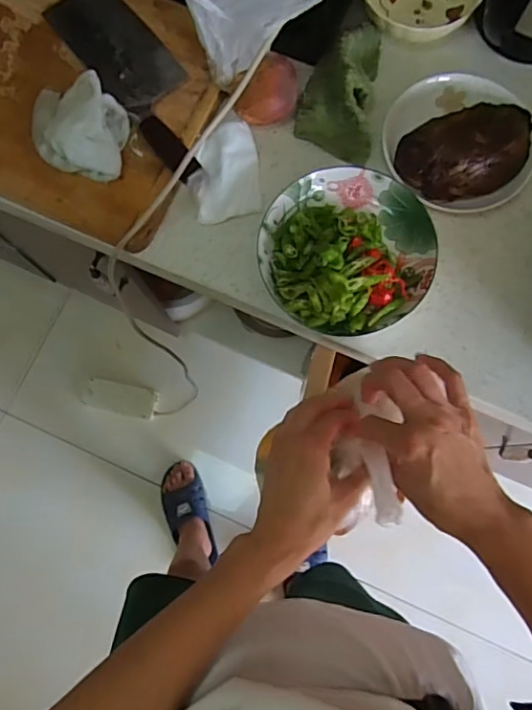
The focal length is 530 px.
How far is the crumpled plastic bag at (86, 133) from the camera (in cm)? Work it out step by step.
Opposite edges: (91, 70), (91, 179)
True span ≈ 12.6 cm
Span in pixels = 179 - 70 = 109 px
Depth = focal length * true span / span in pixels = 530 * 12.6 / 109 = 61.3 cm
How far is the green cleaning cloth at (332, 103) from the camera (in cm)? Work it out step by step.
Opposite edges: (366, 23), (352, 164)
True span ≈ 17.4 cm
Span in pixels = sqrt((366 - 352)^2 + (164 - 23)^2) = 142 px
Depth = focal length * true span / span in pixels = 530 * 17.4 / 142 = 64.9 cm
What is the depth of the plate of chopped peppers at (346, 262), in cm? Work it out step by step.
Opposite edges: (256, 251), (438, 251)
True span ≈ 21.0 cm
Span in pixels = 438 - 256 = 182 px
Depth = focal length * true span / span in pixels = 530 * 21.0 / 182 = 61.2 cm
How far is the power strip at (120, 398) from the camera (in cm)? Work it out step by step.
Opposite edges: (82, 390), (157, 406)
True span ≈ 19.6 cm
Span in pixels = sqrt((157 - 82)^2 + (406 - 390)^2) = 77 px
Depth = focal length * true span / span in pixels = 530 * 19.6 / 77 = 134.9 cm
